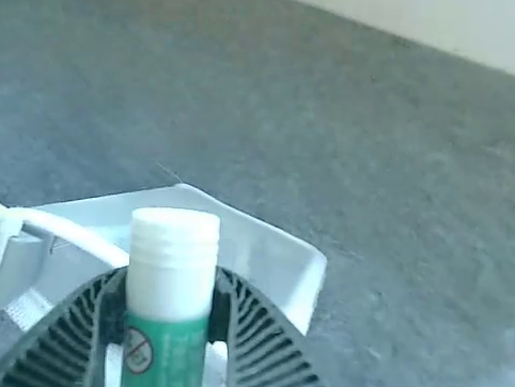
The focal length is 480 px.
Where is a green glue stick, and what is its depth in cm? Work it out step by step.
Location: (170, 350)
Edges: (125, 324), (207, 331)
Size in pixels = √((207 − 125)² + (331 − 324)²) = 82 px
True size ≈ 2.1 cm
Distance = focal length × true size / size in pixels = 480 × 2.1 / 82 = 12.3 cm
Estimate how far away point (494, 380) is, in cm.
29.2
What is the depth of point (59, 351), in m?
0.098
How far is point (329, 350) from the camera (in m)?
0.317
